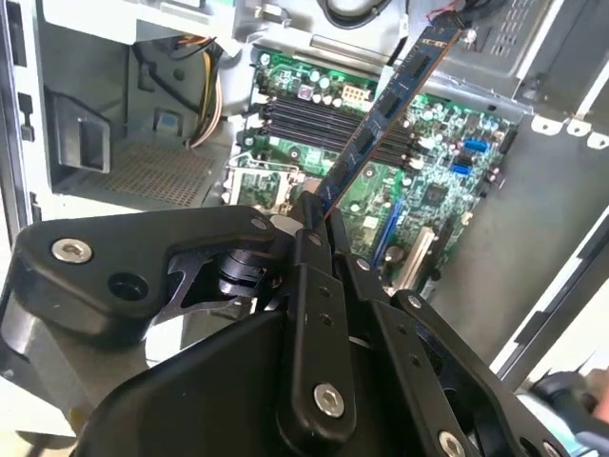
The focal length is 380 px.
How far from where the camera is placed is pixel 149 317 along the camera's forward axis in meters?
0.07

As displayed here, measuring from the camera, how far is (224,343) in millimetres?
73

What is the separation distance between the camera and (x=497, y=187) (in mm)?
362

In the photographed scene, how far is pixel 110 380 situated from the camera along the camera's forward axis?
2.44 inches

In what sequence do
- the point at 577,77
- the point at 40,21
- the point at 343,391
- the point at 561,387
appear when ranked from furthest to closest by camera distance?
1. the point at 561,387
2. the point at 577,77
3. the point at 40,21
4. the point at 343,391

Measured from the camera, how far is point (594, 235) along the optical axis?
22.7 centimetres

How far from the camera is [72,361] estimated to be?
0.06 meters

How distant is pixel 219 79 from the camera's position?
0.33m

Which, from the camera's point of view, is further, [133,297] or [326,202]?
[326,202]

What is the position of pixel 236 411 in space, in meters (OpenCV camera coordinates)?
(-0.011, 0.030, 0.061)

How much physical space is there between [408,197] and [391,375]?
32.2cm

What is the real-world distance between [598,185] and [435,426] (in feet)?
0.88

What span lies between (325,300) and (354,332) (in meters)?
0.02

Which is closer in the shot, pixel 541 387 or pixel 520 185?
pixel 520 185

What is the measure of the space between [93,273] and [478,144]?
356 mm

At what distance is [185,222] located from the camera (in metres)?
0.09

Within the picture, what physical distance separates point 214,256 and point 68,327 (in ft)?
0.14

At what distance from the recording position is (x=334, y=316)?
8.4 centimetres

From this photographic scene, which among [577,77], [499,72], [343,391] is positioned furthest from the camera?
[577,77]

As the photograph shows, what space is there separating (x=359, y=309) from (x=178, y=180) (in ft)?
0.70

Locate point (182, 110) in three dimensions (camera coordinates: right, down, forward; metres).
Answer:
(-0.111, -0.107, 0.343)

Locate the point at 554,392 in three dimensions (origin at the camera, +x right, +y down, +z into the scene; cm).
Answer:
(36.2, 23.8, 53.8)
